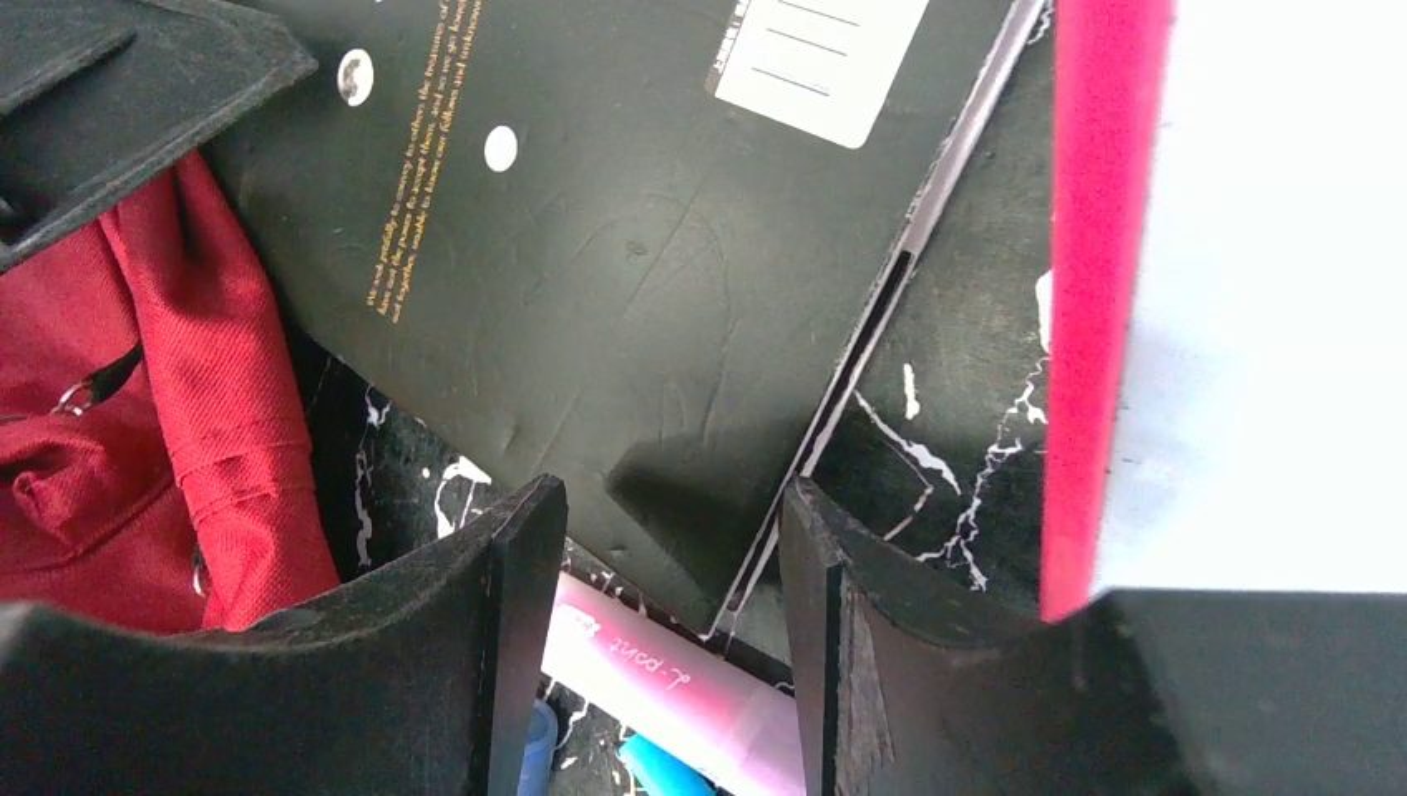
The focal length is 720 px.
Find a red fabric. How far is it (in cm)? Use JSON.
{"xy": [178, 468], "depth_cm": 18.4}
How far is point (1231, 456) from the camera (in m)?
0.118
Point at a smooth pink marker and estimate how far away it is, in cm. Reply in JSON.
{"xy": [710, 713], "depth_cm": 15.2}
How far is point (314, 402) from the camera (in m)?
0.240
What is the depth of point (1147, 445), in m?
0.124
